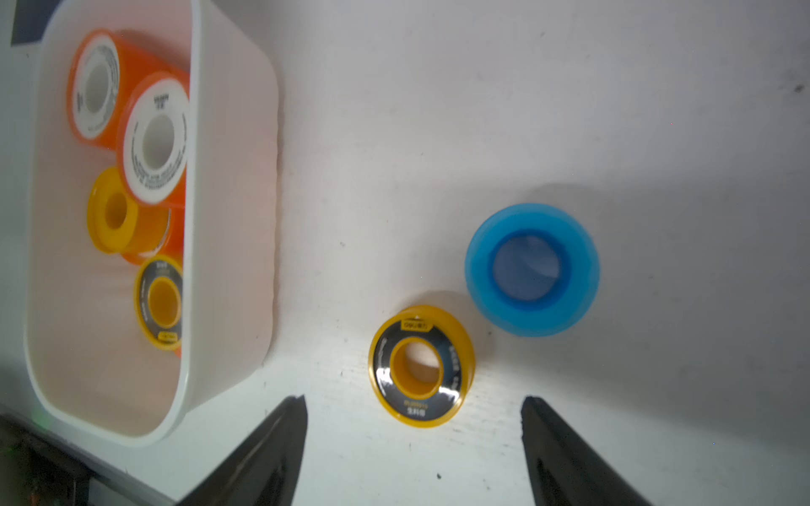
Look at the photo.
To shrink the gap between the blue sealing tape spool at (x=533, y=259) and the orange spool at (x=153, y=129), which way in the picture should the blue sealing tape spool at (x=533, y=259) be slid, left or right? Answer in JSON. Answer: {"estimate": "left"}
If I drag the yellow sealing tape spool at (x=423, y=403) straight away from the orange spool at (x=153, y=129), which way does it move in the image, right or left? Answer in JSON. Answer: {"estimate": "right"}
